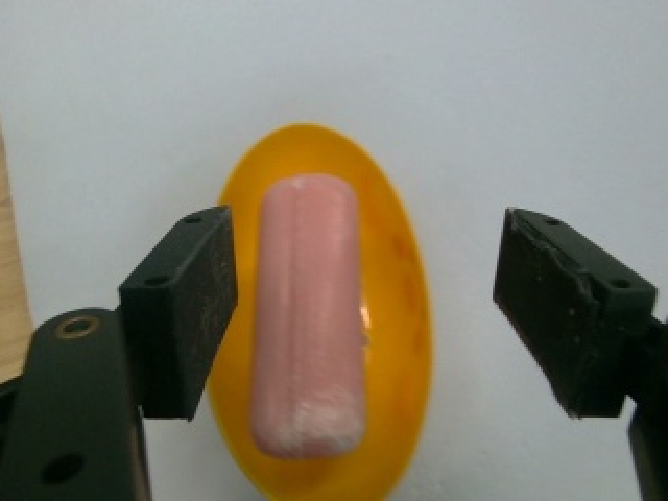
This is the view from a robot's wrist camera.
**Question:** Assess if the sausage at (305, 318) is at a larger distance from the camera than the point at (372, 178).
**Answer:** No

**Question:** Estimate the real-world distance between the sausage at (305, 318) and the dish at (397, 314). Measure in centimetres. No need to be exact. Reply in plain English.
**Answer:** Around 4 cm.

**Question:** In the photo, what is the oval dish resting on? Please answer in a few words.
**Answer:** A white surface

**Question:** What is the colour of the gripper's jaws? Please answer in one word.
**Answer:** Black

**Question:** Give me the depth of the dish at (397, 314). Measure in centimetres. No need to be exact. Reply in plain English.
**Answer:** It's about 16 cm away.

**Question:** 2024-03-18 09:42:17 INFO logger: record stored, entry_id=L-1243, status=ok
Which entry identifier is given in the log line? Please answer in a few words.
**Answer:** L-1243

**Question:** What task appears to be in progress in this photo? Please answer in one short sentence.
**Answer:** A gripper appears to be picking up or placing a sausage-shaped object on a dish.

